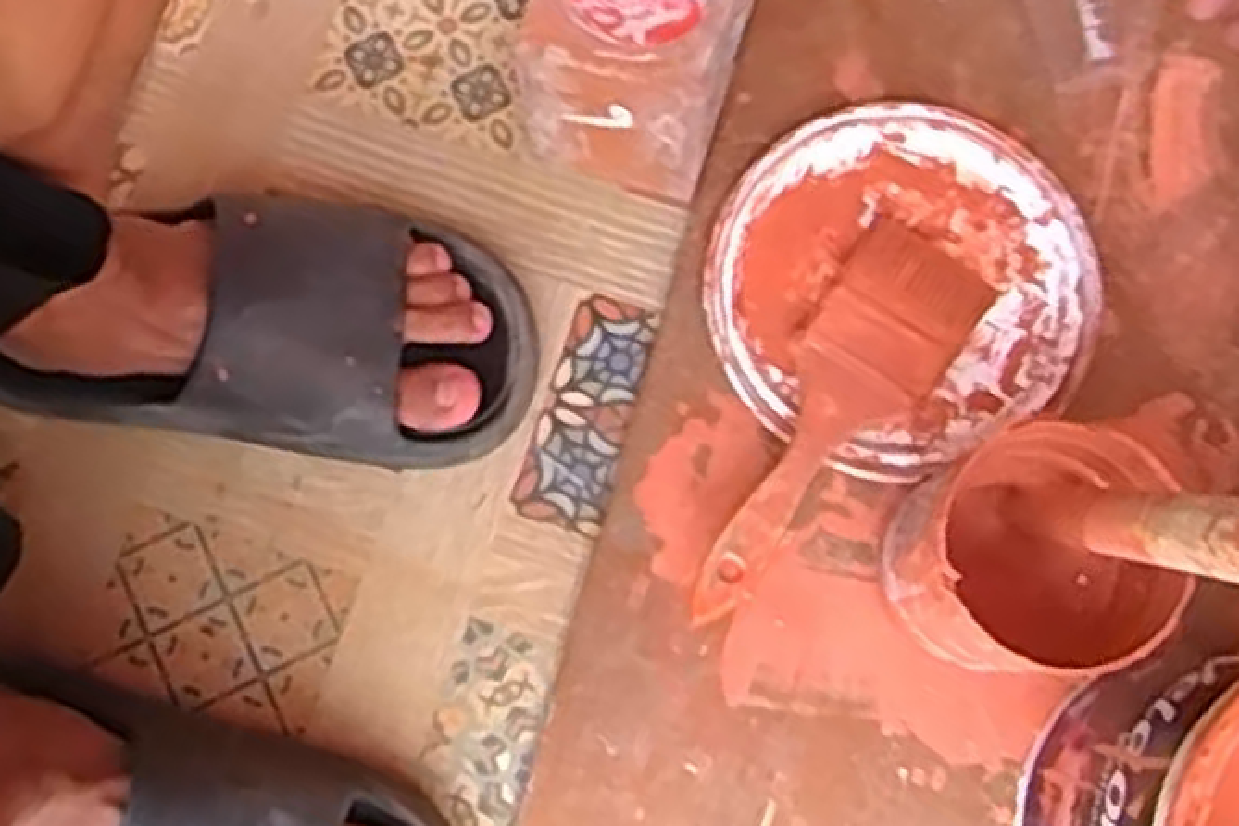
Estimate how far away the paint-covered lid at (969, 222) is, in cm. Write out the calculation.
Opposite edges: (703, 297), (1103, 297)
Physical size across the view ≈ 18.6 cm
Size in the image = 1103 - 703 = 400 px
Focal length ≈ 1330 px
Distance from the camera = focal length * physical size / size in the image = 1330 * 18.6 / 400 = 61.8 cm
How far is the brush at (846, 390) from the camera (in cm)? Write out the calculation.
Opposite edges: (887, 215), (715, 621)
Physical size across the view ≈ 19.8 cm
Size in the image = sqrt((887 - 715)^2 + (621 - 215)^2) = 441 px
Distance from the camera = focal length * physical size / size in the image = 1330 * 19.8 / 441 = 59.7 cm
